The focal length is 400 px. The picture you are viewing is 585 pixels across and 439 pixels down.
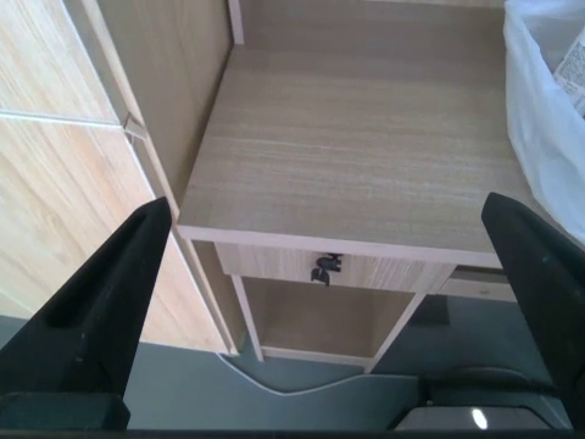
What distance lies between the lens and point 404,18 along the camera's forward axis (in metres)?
0.65

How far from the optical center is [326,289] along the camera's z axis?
1001mm

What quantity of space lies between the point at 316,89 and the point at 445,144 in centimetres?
18.4

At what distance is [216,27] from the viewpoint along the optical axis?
537 millimetres

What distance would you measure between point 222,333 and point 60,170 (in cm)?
53.4

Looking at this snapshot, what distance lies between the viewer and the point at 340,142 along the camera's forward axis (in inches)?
19.51

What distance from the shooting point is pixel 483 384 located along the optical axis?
39.52 inches

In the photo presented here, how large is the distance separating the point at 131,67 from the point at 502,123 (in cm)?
44.4

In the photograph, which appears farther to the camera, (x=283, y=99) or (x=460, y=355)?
(x=460, y=355)

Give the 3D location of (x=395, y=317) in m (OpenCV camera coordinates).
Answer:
(0.183, 0.175, 0.716)

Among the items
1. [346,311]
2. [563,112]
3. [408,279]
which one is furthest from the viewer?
[346,311]

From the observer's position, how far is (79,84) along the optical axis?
0.32m

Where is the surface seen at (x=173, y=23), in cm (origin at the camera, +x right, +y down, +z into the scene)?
(-12.0, -19.8, 40.9)

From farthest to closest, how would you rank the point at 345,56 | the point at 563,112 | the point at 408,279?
the point at 345,56
the point at 408,279
the point at 563,112

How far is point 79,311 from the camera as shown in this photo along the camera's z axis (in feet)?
0.29

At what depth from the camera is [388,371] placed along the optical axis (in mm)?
1019

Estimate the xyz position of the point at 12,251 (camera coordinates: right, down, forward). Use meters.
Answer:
(-0.442, 0.051, 0.630)

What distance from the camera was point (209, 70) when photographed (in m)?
0.53

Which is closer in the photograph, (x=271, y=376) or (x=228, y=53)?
(x=228, y=53)

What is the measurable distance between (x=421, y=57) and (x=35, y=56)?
19.52 inches

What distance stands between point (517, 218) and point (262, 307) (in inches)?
32.05

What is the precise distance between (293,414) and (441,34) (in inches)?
33.76

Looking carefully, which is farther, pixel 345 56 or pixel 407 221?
pixel 345 56
